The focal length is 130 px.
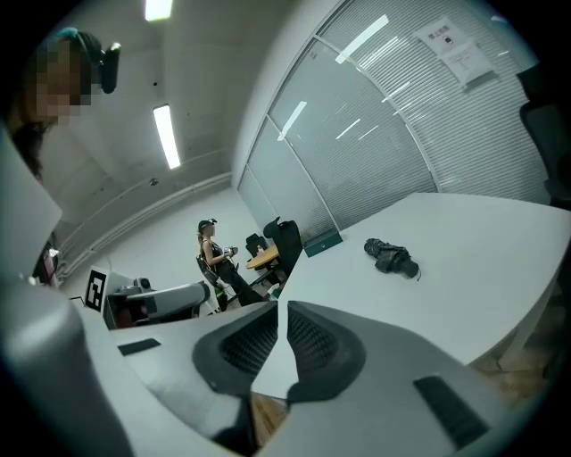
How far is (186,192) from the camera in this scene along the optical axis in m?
2.25

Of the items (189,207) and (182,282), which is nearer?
(182,282)

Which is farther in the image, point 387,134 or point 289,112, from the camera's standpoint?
point 289,112

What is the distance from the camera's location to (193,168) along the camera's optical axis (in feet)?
7.66

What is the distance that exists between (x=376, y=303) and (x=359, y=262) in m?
0.22

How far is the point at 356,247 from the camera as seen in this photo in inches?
23.05

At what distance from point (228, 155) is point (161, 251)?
8.214ft

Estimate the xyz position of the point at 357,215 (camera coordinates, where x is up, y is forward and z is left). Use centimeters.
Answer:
(15.5, 122.5, -68.7)

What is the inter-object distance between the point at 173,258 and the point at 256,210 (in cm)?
210.1

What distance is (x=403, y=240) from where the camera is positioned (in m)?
0.40

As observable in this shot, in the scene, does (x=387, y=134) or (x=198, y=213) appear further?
(x=198, y=213)

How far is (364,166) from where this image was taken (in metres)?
0.95

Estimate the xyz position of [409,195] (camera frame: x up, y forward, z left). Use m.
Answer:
(0.254, 0.731, -0.857)

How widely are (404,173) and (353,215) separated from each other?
598 mm

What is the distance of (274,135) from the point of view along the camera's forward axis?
4.715 feet

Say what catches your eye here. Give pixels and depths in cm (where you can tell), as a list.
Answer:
- umbrella (391, 255): 30.3 cm
- person (215, 259)

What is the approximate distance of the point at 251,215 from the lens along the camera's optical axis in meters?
3.12

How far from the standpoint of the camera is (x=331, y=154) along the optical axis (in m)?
1.10
